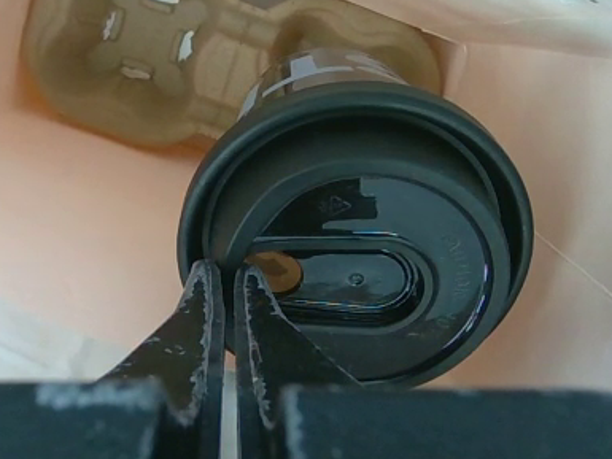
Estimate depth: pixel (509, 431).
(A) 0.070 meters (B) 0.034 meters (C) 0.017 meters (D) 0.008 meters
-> B
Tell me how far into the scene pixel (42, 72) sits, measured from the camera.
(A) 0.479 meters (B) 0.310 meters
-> B
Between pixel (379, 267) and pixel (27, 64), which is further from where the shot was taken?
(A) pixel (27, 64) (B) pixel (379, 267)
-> A
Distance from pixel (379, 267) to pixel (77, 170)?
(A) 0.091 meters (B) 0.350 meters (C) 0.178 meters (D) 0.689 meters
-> C
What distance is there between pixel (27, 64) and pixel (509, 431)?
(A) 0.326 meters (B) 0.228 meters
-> A
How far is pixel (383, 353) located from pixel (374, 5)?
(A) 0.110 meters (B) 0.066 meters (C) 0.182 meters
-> C
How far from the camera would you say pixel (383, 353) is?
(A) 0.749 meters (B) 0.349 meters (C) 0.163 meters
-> C
